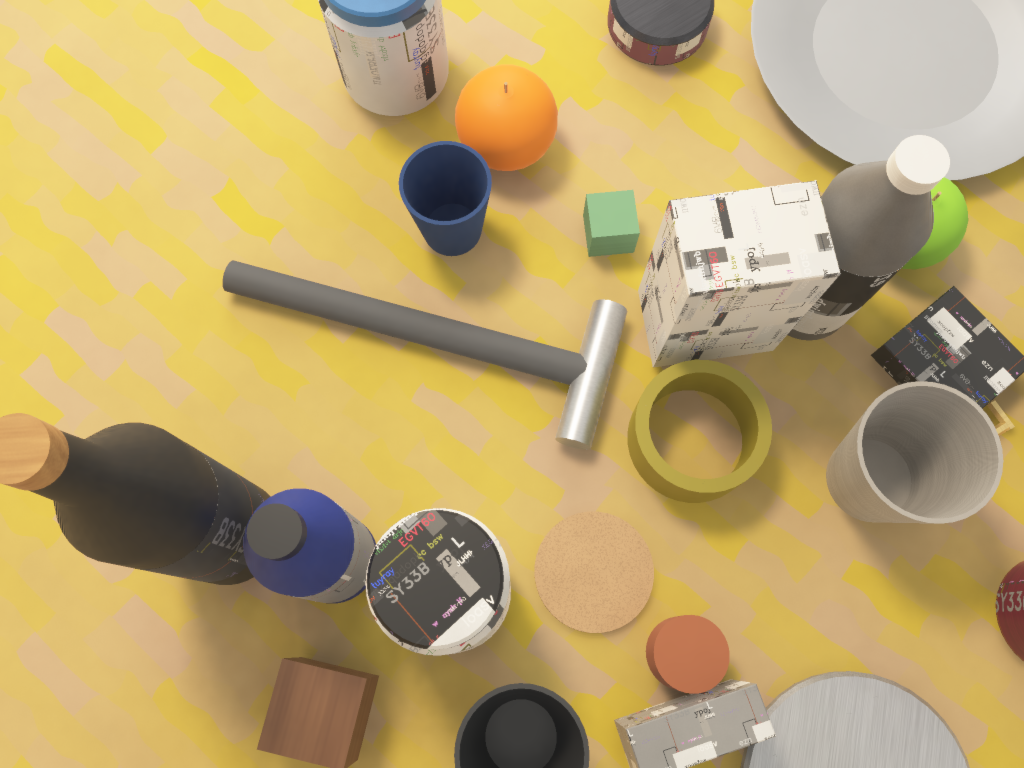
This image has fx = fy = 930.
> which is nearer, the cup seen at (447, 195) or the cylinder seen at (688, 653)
That's the cylinder.
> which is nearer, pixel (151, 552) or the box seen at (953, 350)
That's pixel (151, 552).
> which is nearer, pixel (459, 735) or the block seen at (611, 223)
That's pixel (459, 735).
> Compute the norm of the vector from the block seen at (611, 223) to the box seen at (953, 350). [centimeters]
approx 26.7 cm
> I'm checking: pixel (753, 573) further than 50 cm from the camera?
Yes.
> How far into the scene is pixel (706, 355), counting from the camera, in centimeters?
Roughly 69.4 cm.
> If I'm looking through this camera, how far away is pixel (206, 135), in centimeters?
About 76.1 cm from the camera.
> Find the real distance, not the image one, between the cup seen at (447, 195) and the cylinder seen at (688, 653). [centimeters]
Best guess: 38.4 cm.
